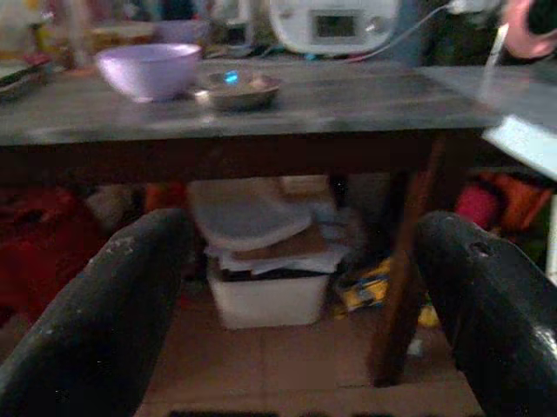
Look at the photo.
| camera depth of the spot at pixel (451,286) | 7.8 centimetres |
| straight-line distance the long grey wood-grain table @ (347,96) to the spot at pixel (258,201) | 53.4 centimetres |
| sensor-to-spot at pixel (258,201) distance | 101.1 centimetres |
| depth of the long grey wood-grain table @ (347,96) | 52.4 centimetres |
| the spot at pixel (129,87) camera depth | 47.3 centimetres |
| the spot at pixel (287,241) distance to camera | 91.0 centimetres |
